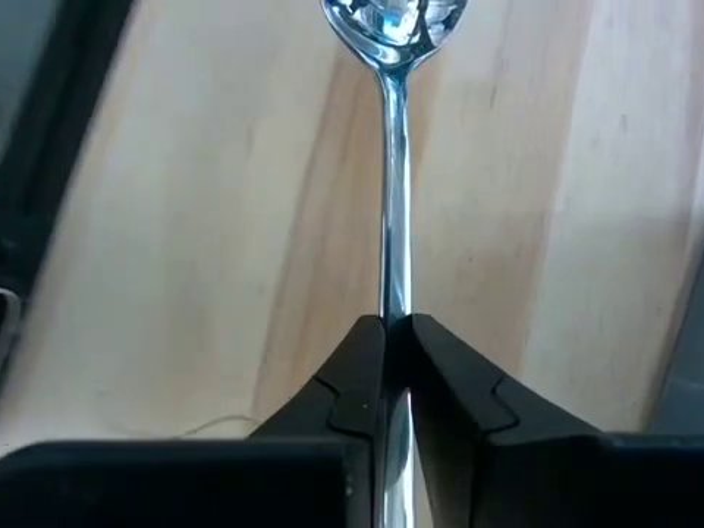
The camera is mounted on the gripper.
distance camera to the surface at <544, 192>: 15.0 cm
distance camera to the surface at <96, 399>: 13.3 cm
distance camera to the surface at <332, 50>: 14.9 cm
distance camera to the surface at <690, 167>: 15.5 cm
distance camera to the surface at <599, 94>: 15.6 cm
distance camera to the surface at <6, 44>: 14.0 cm
